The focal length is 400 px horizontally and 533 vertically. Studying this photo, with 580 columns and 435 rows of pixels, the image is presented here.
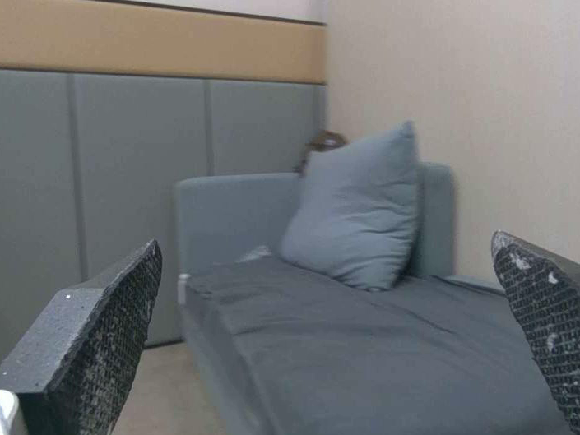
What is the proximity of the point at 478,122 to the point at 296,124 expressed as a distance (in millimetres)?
993

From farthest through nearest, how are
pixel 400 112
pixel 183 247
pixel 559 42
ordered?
pixel 183 247
pixel 400 112
pixel 559 42

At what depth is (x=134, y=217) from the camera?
169.6 cm

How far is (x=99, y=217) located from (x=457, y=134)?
4.453ft

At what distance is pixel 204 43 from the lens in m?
1.830

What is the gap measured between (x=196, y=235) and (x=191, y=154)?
37.3 centimetres

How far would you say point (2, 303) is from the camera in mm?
1471

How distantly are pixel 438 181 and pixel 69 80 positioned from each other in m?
1.379

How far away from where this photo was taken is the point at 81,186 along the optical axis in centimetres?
159.2

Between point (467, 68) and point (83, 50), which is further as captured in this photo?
point (83, 50)

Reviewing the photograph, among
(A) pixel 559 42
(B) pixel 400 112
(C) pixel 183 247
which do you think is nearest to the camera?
(A) pixel 559 42

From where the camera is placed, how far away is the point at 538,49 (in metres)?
0.893

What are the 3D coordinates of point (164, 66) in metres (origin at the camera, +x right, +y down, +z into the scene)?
(-0.544, -0.487, 1.745)

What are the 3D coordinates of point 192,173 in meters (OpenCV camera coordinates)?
(-0.439, -0.144, 1.811)

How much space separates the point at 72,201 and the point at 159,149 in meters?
0.376

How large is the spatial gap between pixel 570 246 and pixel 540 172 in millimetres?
140

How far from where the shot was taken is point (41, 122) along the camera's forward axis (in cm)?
151.8

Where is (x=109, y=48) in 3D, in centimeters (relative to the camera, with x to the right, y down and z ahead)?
(-73.1, -50.8, 163.4)

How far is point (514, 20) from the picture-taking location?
3.066 feet

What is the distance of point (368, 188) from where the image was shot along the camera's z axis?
1.315 meters

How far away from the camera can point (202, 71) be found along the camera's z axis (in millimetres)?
1829

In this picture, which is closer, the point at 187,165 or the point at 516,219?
the point at 516,219
